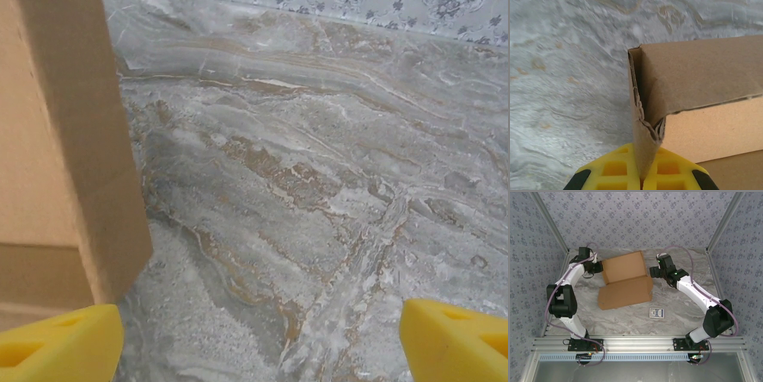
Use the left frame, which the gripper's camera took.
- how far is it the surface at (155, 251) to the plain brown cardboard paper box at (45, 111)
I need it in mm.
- 186 mm
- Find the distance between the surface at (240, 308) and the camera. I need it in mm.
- 279 mm
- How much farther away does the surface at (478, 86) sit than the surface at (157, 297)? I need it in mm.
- 92 mm
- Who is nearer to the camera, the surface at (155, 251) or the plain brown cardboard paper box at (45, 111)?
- the plain brown cardboard paper box at (45, 111)
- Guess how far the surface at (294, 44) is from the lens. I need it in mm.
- 392 mm
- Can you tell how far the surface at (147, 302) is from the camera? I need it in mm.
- 279 mm
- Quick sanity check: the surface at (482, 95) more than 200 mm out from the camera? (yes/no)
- yes
